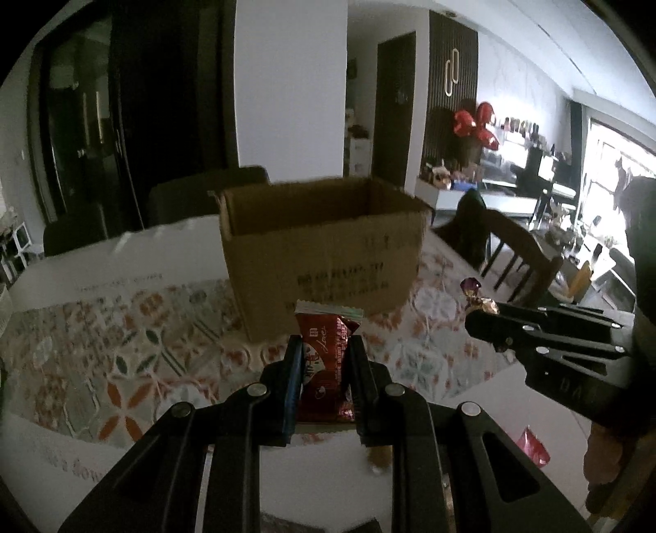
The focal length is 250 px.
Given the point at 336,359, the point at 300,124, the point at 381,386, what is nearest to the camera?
the point at 381,386

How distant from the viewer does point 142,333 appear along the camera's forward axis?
0.974ft

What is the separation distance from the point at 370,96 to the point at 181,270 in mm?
3632

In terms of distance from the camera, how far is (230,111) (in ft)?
3.318

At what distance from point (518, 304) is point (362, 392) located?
1.704ft

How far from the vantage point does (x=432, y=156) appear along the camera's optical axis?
2.207 m

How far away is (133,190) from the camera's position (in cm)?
117.2

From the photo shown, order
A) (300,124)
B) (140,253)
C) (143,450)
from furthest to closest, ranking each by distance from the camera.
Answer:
(300,124), (140,253), (143,450)

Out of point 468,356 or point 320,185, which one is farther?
point 320,185

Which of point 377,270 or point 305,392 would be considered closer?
point 305,392

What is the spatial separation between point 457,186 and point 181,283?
2.374 m

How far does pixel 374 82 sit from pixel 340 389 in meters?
3.791

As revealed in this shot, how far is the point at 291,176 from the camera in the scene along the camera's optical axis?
1335 millimetres

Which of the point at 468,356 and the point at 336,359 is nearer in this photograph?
the point at 336,359

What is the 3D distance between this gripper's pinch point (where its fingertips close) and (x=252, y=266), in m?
0.126

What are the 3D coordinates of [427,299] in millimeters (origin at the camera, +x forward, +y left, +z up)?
(370, -160, -33)

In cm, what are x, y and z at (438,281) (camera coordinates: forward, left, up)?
(40.4, -19.6, -0.5)

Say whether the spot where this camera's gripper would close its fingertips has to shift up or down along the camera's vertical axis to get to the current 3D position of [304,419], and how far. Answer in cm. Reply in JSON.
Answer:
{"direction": "down", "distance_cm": 2.6}

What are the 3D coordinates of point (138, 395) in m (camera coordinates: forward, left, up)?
(0.220, 0.227, -0.142)

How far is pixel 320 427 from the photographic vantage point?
0.100m

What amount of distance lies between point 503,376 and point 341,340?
0.928 feet

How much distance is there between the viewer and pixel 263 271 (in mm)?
235

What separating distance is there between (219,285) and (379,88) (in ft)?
11.450

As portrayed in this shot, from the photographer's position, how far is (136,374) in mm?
243

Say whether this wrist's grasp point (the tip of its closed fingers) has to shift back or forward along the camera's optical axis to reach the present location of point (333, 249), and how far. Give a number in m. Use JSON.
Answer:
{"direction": "forward", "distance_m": 0.118}

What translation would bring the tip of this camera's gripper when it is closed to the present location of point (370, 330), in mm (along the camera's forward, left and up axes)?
(192, -60, -33)

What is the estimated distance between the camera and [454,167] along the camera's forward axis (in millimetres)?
2185
